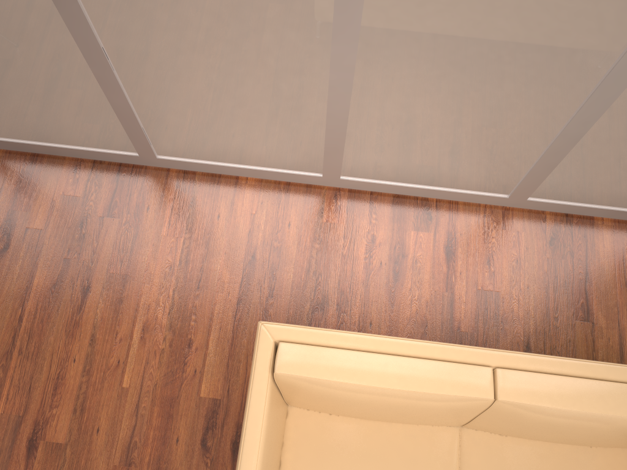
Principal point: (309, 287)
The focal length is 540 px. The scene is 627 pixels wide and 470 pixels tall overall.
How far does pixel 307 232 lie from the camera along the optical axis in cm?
300

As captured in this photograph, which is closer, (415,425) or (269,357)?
(269,357)

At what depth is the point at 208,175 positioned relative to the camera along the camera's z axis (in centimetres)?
310

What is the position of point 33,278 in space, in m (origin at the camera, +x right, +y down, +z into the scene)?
(-1.49, -0.05, 2.91)

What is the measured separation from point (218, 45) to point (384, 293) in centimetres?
147

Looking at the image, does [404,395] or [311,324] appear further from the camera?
[311,324]

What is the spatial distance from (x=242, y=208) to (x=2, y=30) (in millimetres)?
1353

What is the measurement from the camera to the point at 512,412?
1980mm

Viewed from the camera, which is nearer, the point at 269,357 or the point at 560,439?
the point at 269,357

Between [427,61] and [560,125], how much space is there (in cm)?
70

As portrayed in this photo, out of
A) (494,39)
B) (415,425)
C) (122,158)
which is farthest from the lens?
(122,158)

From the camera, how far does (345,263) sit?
295 centimetres

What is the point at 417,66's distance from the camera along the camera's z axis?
6.77 feet

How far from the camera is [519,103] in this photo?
2195 mm

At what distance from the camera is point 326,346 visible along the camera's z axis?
2014 mm

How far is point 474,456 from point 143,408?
5.24 ft

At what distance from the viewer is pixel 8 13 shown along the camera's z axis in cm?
206

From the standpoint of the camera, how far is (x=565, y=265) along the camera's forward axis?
9.71ft

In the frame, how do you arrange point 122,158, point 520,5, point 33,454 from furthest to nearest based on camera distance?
1. point 122,158
2. point 33,454
3. point 520,5

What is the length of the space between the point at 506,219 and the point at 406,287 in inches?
28.0

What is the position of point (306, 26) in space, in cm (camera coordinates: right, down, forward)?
(-1, -94, 194)

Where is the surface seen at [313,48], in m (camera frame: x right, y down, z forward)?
(0.01, -0.90, 2.04)

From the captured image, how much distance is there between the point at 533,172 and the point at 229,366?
5.92ft
